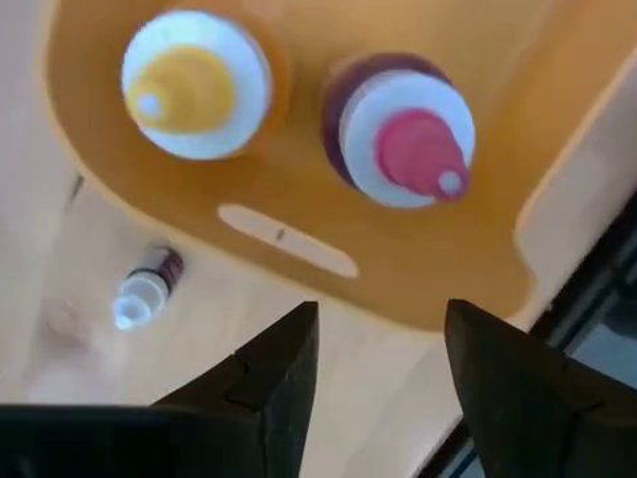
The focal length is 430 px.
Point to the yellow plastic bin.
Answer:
[299,259]

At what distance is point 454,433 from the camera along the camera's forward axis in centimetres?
25.8

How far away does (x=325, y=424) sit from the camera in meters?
0.247

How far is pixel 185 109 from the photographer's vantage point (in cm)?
10.4

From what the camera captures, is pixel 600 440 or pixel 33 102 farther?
pixel 33 102

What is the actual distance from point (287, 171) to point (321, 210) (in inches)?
0.88

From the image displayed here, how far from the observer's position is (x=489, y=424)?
7.9 cm

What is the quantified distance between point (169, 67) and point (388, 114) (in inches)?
2.05

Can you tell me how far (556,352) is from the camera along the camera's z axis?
7.3 cm

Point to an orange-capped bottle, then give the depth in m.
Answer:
[190,81], 0.102 m

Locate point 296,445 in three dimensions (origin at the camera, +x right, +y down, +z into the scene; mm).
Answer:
(-4, 39, 81)

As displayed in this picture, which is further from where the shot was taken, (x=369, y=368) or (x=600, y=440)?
(x=369, y=368)

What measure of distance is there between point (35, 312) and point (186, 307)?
72mm

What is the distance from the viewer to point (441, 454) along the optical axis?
264 millimetres

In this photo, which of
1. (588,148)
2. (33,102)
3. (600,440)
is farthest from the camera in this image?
(588,148)

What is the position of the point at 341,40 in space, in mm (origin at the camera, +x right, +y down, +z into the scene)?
(9, -79, 170)

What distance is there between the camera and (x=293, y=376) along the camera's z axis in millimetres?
76

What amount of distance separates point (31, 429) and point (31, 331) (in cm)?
21.4

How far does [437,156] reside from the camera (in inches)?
3.61

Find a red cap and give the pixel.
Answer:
(404,137)
